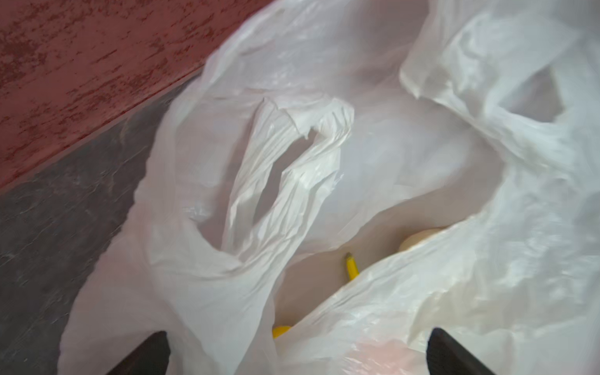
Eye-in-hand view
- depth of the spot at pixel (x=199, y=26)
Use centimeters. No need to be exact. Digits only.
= 39
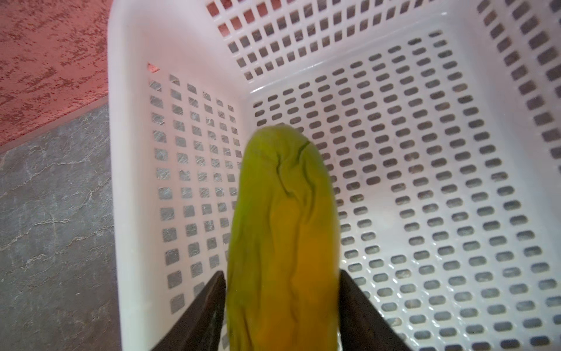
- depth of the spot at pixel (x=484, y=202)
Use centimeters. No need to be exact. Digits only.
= 14
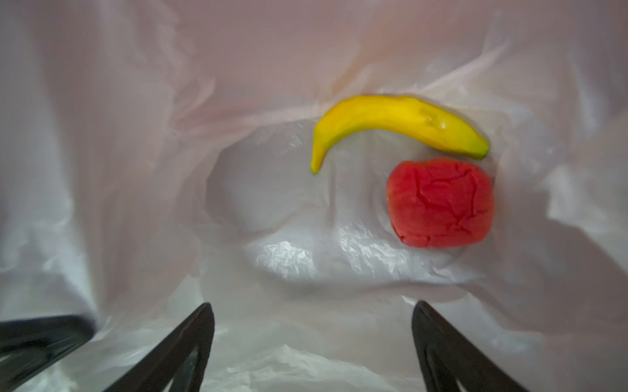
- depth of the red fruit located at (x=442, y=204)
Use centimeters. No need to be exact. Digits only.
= 16
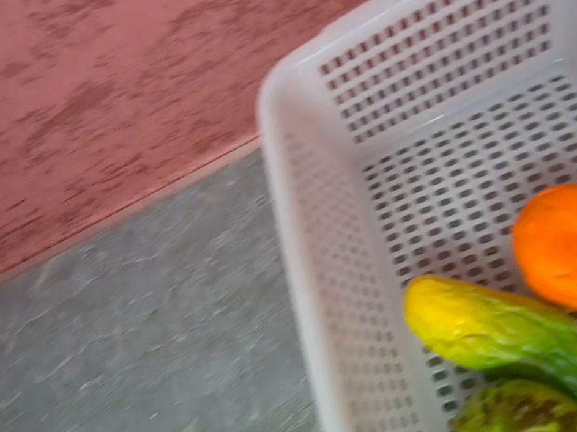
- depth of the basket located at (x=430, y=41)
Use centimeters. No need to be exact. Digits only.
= 30
